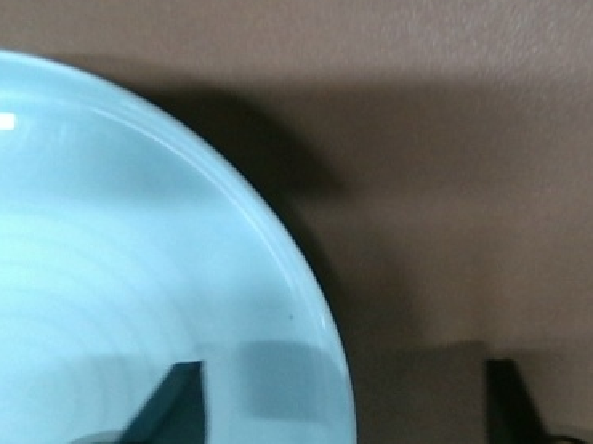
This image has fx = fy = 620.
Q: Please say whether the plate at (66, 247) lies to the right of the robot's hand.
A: No.
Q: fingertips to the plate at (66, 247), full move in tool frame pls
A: 0.076 m to the left; 0.035 m up; 0.009 m forward.
